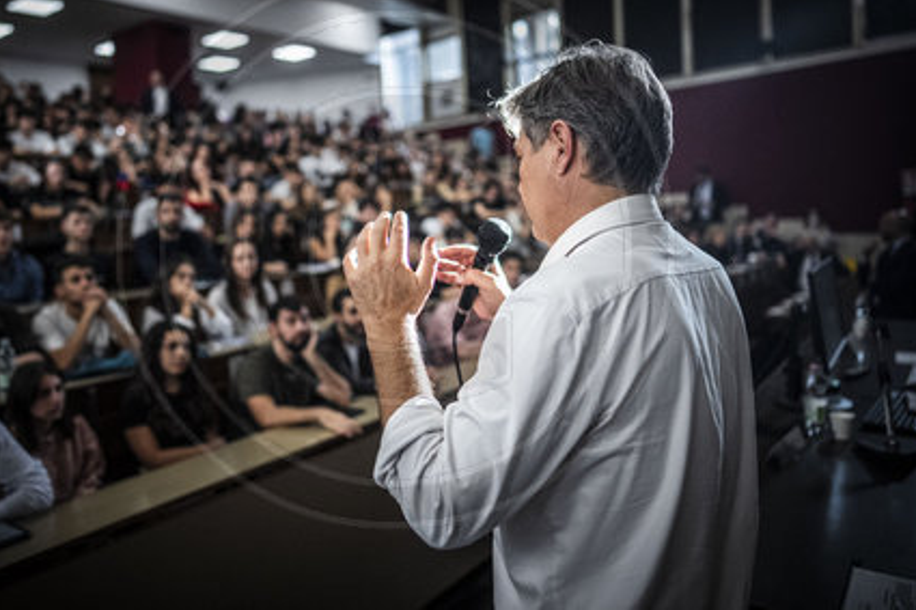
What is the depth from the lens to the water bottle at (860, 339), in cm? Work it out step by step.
Edge pixels: (860, 295), (859, 373)
Real span parallel to the image plane ≈ 31.5 cm
Span in the image = √((860 - 859)² + (373 - 295)²) = 78 px
Focal length ≈ 650 px
Depth = focal length × real span / span in the image = 650 × 31.5 / 78 = 262.5 cm
